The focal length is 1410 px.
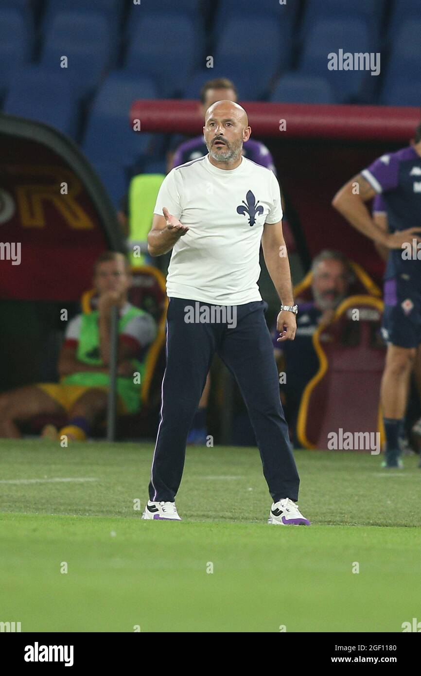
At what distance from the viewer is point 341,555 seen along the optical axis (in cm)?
464

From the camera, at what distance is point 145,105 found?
34.2 feet

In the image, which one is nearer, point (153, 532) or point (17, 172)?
point (153, 532)

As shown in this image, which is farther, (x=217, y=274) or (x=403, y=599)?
(x=217, y=274)

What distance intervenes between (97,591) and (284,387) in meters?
6.84

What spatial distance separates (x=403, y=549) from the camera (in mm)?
4863

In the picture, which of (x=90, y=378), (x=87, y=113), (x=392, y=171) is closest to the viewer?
(x=392, y=171)

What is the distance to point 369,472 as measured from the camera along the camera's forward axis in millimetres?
8648

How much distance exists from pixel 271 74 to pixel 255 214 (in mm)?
12031

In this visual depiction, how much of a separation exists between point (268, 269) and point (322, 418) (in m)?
4.65

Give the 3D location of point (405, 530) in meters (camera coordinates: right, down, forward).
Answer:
(0.77, 0.76, 5.56)

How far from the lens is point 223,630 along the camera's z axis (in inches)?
134

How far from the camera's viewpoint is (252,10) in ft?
59.9

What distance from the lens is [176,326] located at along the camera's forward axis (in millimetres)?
5766

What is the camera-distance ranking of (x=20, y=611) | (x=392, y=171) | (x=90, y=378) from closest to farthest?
(x=20, y=611)
(x=392, y=171)
(x=90, y=378)

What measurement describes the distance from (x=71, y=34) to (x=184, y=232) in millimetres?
13421

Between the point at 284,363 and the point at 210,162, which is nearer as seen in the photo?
the point at 210,162

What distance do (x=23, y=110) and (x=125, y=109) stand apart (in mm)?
1241

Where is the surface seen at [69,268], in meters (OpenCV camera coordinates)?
(-1.22, -0.60, 12.10)

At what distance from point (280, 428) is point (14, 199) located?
258 inches

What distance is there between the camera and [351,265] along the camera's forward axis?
35.3 feet

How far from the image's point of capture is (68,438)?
35.6 ft

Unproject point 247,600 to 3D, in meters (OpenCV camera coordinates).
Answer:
(0.10, 0.70, 3.78)
